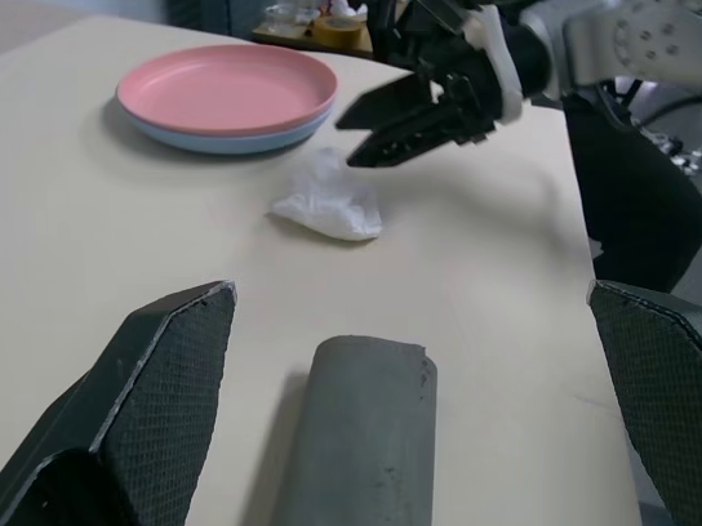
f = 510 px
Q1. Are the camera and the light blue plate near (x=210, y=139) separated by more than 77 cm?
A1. no

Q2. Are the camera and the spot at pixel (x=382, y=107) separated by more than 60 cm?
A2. no

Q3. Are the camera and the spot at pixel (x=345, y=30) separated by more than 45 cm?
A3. yes

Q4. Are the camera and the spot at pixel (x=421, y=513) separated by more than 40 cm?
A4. no

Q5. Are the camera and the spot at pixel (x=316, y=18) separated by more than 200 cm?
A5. no

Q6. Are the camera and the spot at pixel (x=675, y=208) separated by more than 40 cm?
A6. yes

